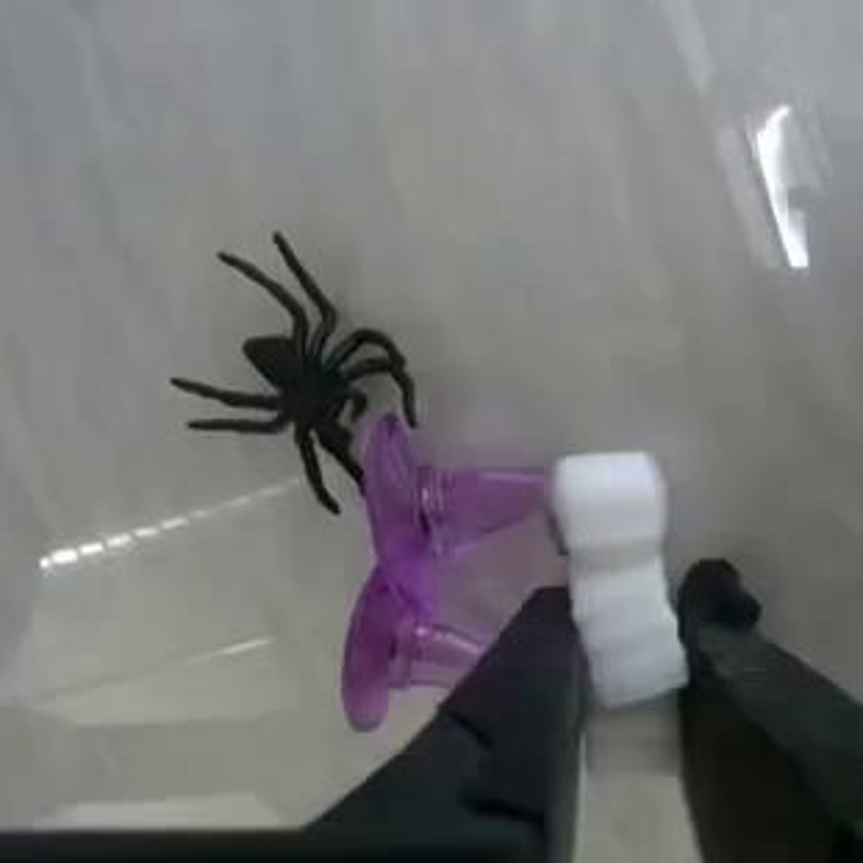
Suppose the white trinket is centered in the frame; which way should the camera turn to center the black spider instead, right or left? Answer: Left.
Would the NumPy slice img[:, :img.shape[1] // 2] include the black spider? Answer: Yes.
If the camera rolled a half turn around its lens axis, which side of the image would the white trinket be on, right or left? Answer: Left.
Picture a shutter sliding down over the image from the top. Which gets covered first: the black spider or the white trinket? Answer: The black spider.
